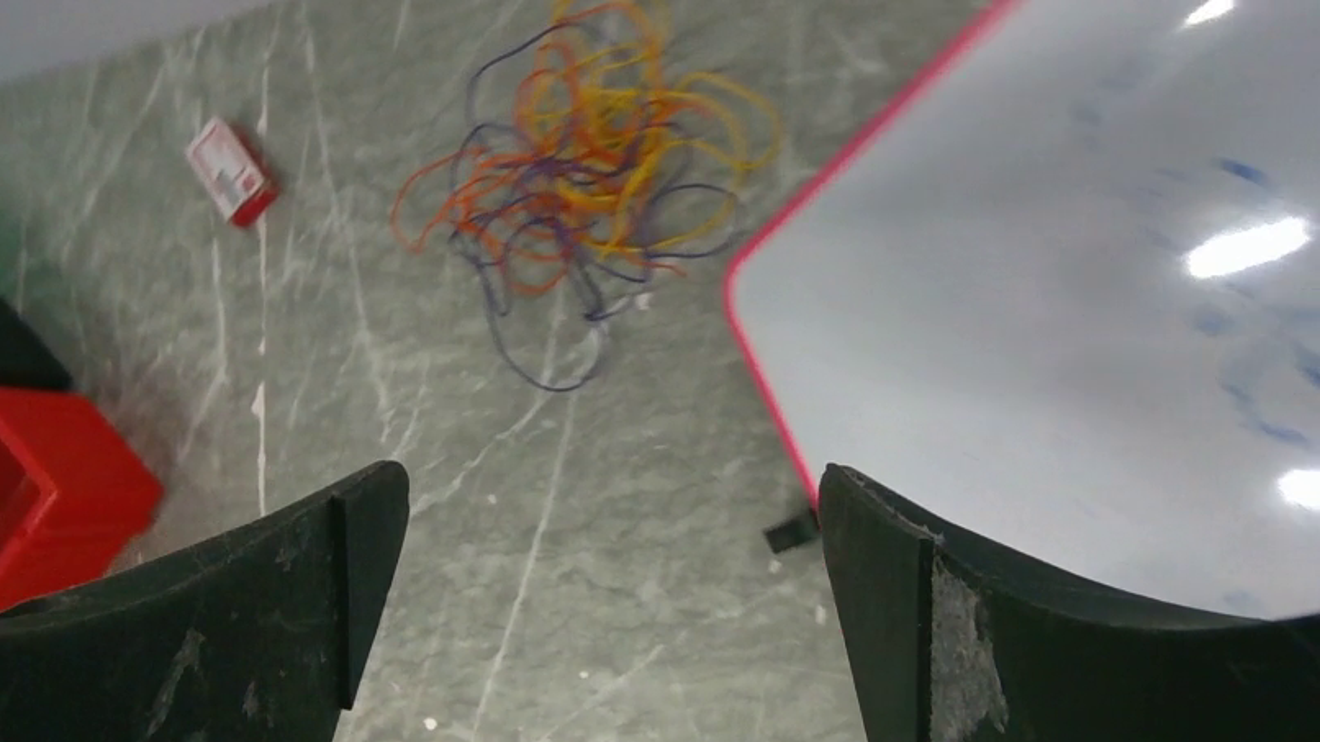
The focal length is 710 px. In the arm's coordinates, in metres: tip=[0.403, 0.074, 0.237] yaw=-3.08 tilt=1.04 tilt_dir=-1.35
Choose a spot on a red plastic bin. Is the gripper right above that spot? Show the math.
Red plastic bin: pixel (45, 490)
Going straight down, the gripper lands at: (746, 489)
Gap right in the image ~ -0.384 m
Gap up in the image ~ -0.001 m
Image right, in the arm's axes = (cos(yaw), sin(yaw)) = (cos(-3.08), sin(-3.08)) = (-0.998, -0.062)
Image up, in the arm's axes = (-sin(yaw), cos(yaw)) = (0.062, -0.998)
Move = gap right * image right + gap up * image up = -0.384 * (-0.998, -0.062) + (-0.001) * (0.062, -0.998) = (0.383, 0.025) m
Target = tip + move = (0.403, 0.074) + (0.383, 0.025) = (0.786, 0.099) m
Length of the move = sqrt(0.383**2 + 0.025**2) = 0.384 m
Lined up (within 0.02 m)? 0.384 >= 0.02, so no
